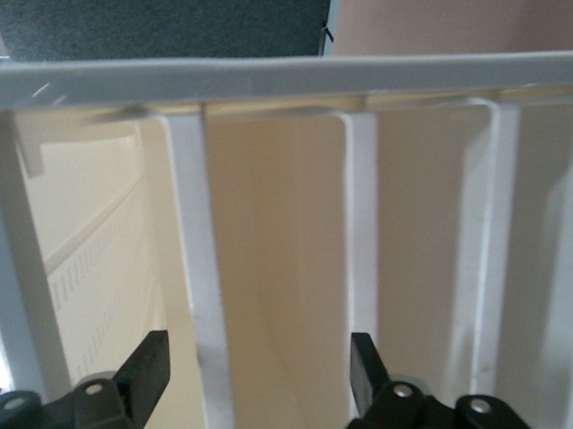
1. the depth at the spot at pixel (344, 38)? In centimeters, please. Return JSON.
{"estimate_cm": 54.5}
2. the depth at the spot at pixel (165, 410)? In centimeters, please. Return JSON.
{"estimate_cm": 23.5}
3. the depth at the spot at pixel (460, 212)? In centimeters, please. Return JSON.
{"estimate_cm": 18.6}
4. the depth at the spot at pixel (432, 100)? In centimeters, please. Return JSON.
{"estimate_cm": 15.5}
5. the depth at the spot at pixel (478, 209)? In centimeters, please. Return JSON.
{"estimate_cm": 18.0}
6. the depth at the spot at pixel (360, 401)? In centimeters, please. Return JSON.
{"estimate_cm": 13.4}
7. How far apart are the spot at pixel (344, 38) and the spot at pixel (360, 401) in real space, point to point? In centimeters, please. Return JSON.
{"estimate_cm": 52.3}
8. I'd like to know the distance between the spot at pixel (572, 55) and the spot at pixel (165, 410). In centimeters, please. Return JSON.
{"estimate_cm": 28.0}
